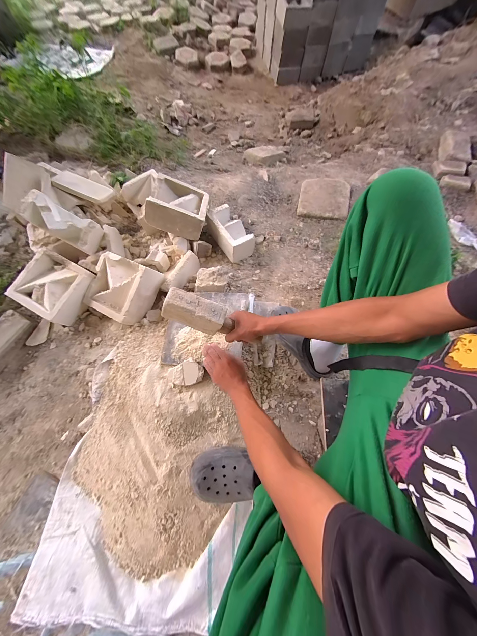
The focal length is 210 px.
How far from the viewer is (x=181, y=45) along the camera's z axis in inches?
66.41

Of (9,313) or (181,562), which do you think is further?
(9,313)

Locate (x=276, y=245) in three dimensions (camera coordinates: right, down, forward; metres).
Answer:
(0.153, -0.294, 0.845)

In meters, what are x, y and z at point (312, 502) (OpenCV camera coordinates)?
(0.081, 0.202, 0.228)

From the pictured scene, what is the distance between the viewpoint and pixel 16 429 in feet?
2.034

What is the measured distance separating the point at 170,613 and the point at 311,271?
99.4 cm

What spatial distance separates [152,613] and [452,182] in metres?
1.706

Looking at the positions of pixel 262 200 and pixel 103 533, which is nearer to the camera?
pixel 103 533

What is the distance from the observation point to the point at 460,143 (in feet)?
3.239

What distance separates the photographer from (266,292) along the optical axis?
2.566 feet

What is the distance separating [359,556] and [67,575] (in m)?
0.704

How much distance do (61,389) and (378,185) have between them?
96.6cm

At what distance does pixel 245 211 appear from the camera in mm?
915

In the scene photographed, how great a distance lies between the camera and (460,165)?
92.9 cm

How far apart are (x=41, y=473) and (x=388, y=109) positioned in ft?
7.142

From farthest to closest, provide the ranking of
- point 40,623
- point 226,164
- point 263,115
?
1. point 263,115
2. point 226,164
3. point 40,623

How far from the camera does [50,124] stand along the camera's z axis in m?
0.994

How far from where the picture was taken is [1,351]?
0.646 metres

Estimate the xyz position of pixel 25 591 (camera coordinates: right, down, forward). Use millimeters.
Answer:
(-483, 623, 473)

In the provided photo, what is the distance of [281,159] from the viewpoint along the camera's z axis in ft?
4.139

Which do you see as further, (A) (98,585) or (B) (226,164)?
(B) (226,164)

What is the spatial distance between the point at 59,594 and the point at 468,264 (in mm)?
1519

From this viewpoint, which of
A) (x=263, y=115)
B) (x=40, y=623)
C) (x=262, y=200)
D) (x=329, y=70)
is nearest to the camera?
(x=40, y=623)
